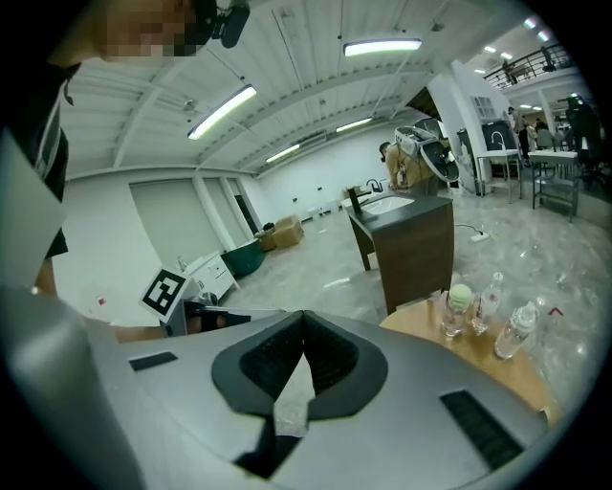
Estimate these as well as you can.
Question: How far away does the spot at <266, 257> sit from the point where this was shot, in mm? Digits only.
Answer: 3582

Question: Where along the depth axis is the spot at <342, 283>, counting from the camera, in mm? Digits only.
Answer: 1508

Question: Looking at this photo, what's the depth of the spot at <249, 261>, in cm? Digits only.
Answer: 294.0

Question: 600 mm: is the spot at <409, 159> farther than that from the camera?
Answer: Yes.

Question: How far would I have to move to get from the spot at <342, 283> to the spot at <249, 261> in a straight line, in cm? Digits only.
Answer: 214.7

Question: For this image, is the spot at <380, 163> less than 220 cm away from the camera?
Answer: No.

